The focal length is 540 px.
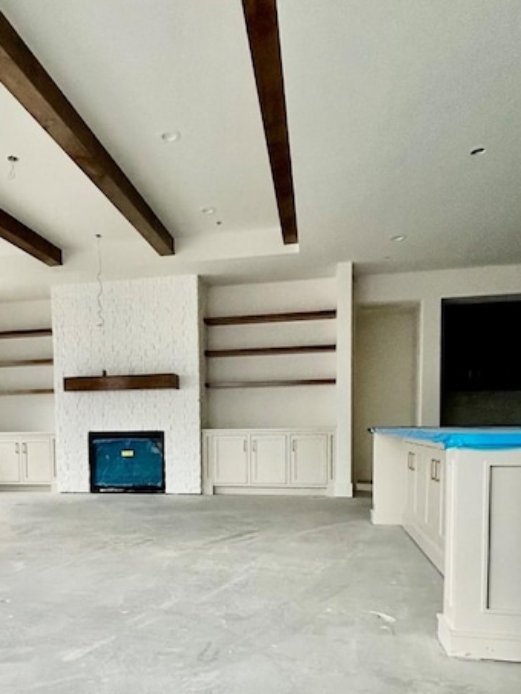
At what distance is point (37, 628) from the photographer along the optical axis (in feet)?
7.02

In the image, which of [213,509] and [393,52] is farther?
[213,509]

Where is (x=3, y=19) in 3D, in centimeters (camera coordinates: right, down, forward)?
(-138, -167, 310)

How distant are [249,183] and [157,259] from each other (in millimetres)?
1993

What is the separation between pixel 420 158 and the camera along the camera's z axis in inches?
170

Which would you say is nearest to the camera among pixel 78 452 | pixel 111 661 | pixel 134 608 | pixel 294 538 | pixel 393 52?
pixel 111 661

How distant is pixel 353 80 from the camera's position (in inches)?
129

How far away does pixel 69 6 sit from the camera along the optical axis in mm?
3136

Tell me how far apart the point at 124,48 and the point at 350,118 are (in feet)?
4.54

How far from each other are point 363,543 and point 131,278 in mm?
5094

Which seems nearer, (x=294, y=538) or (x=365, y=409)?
(x=294, y=538)

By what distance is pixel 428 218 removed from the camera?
5598 millimetres

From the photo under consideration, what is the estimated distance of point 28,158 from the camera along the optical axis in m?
4.70

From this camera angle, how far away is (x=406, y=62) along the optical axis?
3.17 meters

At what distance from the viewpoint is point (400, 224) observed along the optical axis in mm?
5730

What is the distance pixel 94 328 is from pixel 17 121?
390 centimetres

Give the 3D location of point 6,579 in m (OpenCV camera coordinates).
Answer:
(-1.54, 1.41, 2.89)

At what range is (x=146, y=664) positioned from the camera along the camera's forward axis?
183 centimetres

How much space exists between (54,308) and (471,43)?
6237 millimetres

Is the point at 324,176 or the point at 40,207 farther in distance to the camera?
the point at 40,207

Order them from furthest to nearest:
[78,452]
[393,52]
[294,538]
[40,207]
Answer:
[78,452], [40,207], [294,538], [393,52]

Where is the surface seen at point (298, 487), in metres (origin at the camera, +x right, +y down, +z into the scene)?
(0.49, 1.95, 7.21)

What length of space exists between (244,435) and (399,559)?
12.9 feet
